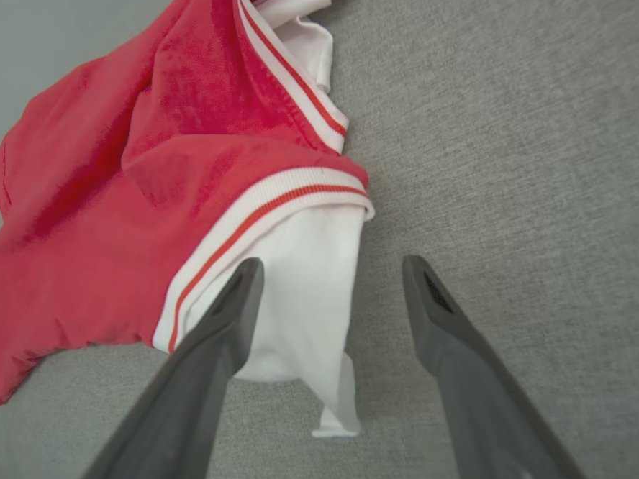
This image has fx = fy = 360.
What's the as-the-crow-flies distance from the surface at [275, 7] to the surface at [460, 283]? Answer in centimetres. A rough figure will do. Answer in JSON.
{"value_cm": 15}
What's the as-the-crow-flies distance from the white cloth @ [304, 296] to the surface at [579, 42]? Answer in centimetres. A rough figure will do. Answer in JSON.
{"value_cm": 13}
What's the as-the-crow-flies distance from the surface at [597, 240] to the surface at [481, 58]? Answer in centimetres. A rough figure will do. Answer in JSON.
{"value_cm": 8}
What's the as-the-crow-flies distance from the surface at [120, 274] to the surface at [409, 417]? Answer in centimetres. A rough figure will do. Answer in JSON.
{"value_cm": 18}
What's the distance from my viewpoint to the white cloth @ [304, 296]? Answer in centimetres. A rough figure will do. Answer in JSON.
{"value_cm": 11}
